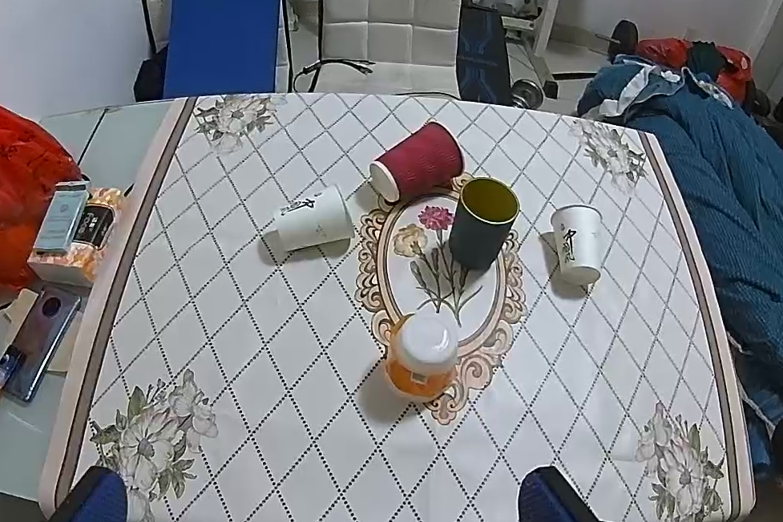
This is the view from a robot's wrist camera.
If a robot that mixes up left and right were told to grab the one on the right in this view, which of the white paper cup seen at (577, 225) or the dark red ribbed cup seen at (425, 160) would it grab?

The dark red ribbed cup.

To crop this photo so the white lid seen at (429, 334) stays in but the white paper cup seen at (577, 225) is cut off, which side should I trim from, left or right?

Right.

